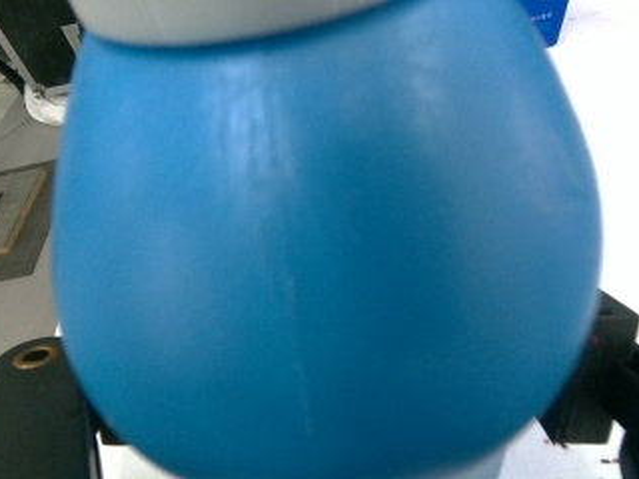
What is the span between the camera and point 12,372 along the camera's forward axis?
0.216 ft

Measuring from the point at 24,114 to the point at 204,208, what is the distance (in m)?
2.420

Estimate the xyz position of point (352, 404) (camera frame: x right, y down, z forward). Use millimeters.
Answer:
(4, 19, 51)

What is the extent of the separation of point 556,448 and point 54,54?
2.193 m

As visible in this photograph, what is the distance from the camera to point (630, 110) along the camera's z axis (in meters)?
0.296

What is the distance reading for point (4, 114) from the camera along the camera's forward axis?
1.985 metres

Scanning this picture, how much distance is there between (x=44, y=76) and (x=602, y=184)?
2.217 meters

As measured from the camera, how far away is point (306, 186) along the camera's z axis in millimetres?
45

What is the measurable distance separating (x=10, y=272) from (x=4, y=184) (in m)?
0.488

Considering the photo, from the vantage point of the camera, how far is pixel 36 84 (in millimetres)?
1871

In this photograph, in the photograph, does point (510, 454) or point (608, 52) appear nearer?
point (510, 454)

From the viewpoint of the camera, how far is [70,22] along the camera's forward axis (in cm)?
168.2

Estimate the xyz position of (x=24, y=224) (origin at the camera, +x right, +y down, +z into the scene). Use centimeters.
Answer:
(-96.9, -4.9, 137.4)

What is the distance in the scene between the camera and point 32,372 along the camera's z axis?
66mm

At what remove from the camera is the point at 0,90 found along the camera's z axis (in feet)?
7.209

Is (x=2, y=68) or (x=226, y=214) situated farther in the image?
(x=2, y=68)

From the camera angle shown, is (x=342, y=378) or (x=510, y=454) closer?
(x=342, y=378)
